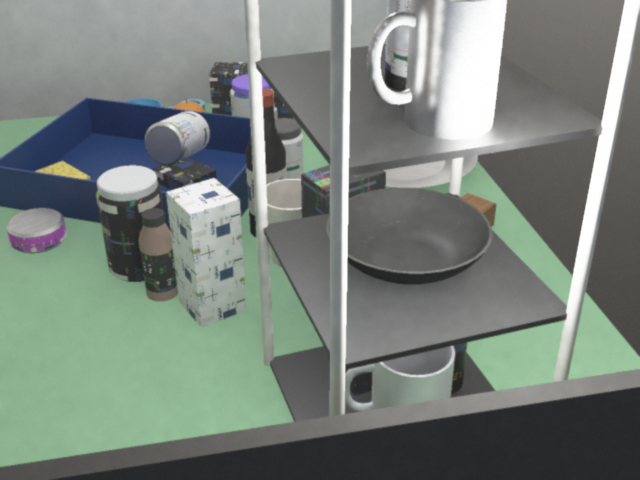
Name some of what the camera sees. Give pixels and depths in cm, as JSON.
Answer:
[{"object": "can", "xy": [177, 138], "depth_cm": 137.7}, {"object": "bottle", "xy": [157, 256], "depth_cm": 111.3}]

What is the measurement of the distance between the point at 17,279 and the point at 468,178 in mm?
762

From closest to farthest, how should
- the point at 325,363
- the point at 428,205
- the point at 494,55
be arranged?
1. the point at 494,55
2. the point at 428,205
3. the point at 325,363

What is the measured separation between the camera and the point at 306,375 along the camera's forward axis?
101.1cm

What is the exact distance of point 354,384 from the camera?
3.182 feet

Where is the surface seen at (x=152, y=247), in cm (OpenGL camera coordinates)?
(-22.3, -1.0, -110.5)

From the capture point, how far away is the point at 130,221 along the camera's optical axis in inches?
44.61

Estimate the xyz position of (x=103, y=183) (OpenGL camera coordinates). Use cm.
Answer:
(-29.6, 7.7, -113.4)

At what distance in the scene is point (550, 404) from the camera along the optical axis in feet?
2.18

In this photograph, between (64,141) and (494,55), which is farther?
(64,141)

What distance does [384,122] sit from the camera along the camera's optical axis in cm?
70.1

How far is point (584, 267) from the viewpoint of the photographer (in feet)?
2.49

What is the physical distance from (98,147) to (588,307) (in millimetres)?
932

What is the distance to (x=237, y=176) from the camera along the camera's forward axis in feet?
4.29

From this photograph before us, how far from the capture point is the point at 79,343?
1.08m

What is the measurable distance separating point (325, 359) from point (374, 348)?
0.959 feet

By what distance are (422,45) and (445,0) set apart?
4.1cm

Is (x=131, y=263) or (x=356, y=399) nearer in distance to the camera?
(x=356, y=399)
